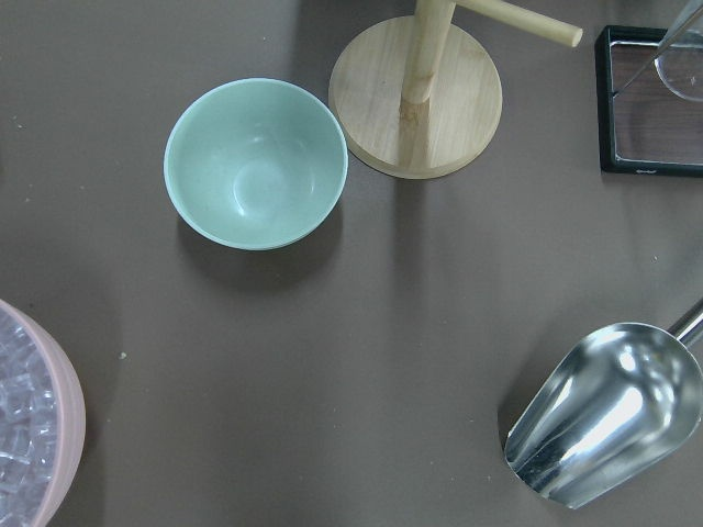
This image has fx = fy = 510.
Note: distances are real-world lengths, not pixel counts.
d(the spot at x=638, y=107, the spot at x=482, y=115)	5 inches
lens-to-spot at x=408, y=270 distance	16 inches
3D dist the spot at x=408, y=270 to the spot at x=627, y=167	8 inches
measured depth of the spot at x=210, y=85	18 inches
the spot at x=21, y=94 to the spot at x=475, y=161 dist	16 inches
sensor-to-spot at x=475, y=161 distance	17 inches
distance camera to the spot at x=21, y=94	17 inches
